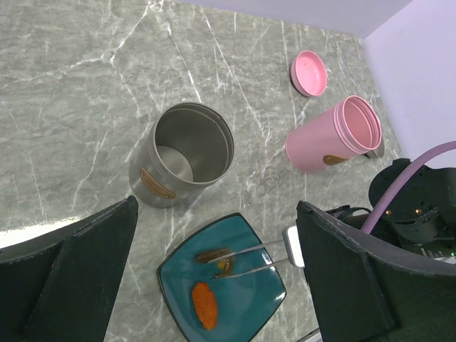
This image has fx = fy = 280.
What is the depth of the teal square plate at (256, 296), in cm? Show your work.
Real size ≈ 18.8 cm
Opposite edges: (173, 316), (270, 257)
Apparent size = sqrt((270 - 173)^2 + (316 - 257)^2) = 114 px
Depth = focal length * real size / apparent size = 280 * 18.8 / 114 = 46.2 cm
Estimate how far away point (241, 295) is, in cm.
45.2
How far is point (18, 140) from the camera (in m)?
0.38
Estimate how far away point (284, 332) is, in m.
0.48
